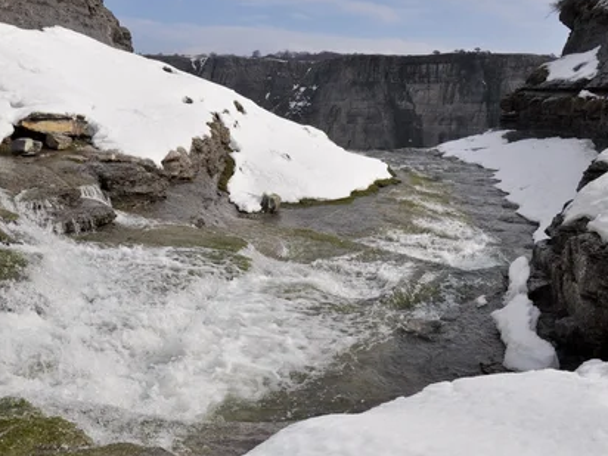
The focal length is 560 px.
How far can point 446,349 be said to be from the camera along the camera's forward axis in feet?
37.6

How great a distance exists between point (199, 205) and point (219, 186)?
3542 millimetres

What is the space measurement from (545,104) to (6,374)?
4760 centimetres

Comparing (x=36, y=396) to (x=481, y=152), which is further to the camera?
(x=481, y=152)

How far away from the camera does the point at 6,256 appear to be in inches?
404

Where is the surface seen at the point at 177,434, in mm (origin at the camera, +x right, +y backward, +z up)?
(-1517, -6714, -2471)

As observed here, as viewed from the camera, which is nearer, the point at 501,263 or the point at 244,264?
the point at 244,264

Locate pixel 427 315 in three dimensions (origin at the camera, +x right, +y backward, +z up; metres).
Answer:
(2.78, -13.07, -1.97)

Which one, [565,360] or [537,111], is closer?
[565,360]

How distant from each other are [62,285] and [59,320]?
1.28 meters

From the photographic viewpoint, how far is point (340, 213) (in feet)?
79.2

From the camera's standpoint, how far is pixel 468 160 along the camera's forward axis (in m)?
54.1

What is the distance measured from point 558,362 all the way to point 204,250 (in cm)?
835

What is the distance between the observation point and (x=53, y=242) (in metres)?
12.7

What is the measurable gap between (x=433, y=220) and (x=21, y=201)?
53.7 ft

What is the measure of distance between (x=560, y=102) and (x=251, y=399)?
142 feet

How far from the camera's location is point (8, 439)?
18.8 feet

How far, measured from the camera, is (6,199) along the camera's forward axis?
13.8 m

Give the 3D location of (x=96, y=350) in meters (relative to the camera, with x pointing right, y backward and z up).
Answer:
(-3.35, -8.92, -1.98)

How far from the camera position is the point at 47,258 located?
11.1m

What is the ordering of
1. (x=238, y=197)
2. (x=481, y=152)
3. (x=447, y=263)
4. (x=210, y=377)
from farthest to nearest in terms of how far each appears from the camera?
(x=481, y=152) > (x=238, y=197) > (x=447, y=263) > (x=210, y=377)

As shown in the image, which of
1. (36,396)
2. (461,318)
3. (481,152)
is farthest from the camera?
(481,152)

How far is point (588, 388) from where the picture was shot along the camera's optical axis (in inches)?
264
